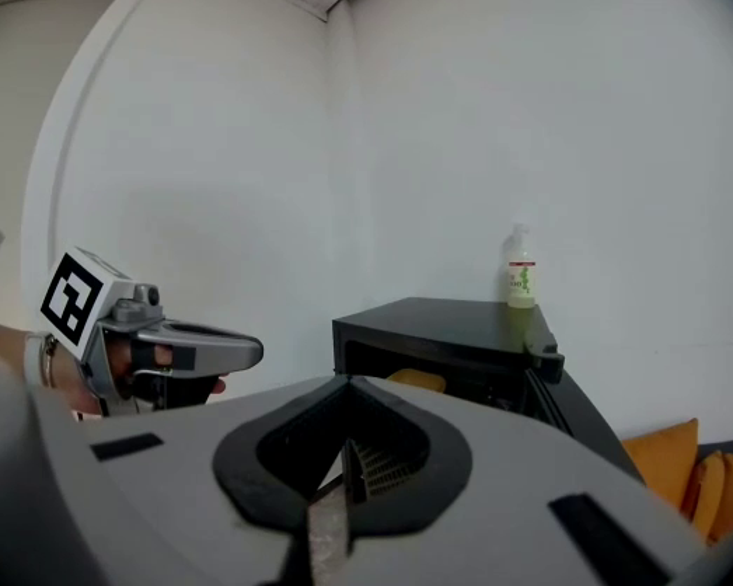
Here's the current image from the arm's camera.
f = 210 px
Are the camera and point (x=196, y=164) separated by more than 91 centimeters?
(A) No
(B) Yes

A

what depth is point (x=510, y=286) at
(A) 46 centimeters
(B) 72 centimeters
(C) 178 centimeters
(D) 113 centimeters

A

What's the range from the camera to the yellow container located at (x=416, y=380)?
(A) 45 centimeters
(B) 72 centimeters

A

